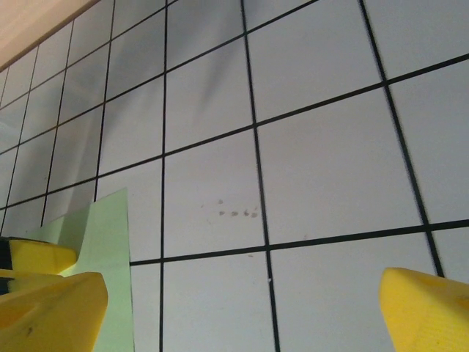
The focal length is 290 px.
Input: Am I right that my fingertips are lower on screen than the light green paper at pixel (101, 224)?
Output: Yes.
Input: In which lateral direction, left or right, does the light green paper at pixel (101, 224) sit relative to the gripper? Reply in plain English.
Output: Pretty sure it's left.
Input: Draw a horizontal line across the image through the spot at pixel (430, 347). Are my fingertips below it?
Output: No.
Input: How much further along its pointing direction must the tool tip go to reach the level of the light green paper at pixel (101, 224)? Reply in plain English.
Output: About 7.2 inches, forward only.
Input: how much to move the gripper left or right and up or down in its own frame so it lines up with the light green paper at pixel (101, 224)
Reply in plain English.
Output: Shift 5.6 inches left and 4.2 inches down.
